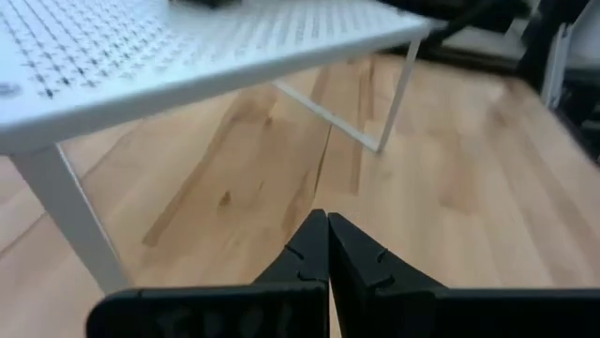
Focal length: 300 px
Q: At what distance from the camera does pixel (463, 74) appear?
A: 69.0cm.
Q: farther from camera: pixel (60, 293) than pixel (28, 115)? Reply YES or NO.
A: YES.
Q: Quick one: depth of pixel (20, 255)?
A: 25.1cm.
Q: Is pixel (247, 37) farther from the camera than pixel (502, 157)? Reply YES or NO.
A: NO.
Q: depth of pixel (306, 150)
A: 40.0cm.
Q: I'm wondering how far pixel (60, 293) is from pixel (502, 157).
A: 53.6cm.
